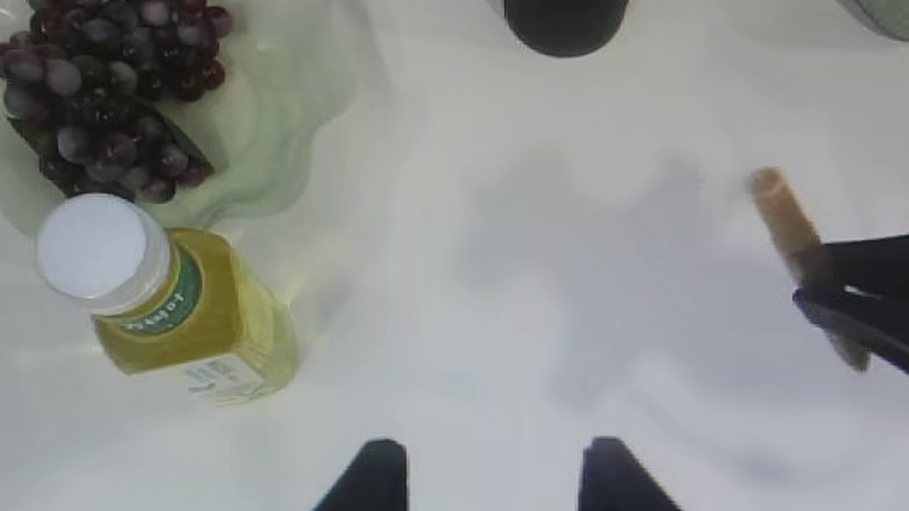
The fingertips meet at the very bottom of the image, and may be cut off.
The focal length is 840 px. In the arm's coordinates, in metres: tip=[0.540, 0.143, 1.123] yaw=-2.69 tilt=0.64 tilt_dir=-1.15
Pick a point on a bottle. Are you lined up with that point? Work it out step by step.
Bottle: at (174, 302)
Going straight down, the gripper lands at: (466, 505)
Gap right in the image ≈ -0.115 m
Gap up in the image ≈ 0.074 m
Image right, in the arm's axes = (cos(yaw), sin(yaw)) = (cos(-2.69), sin(-2.69)) = (-0.900, -0.436)
Image up, in the arm's axes = (-sin(yaw), cos(yaw)) = (0.436, -0.900)
Move = gap right · image right + gap up · image up = -0.115 · (-0.900, -0.436) + 0.074 · (0.436, -0.900) = (0.136, -0.016) m
Target = tip + move = (0.540, 0.143) + (0.136, -0.016) = (0.676, 0.127) m
Distance to move = √(0.136² + (-0.016)²) = 0.137 m
Lined up (within 0.02 m)? 0.137 ≥ 0.02, so no
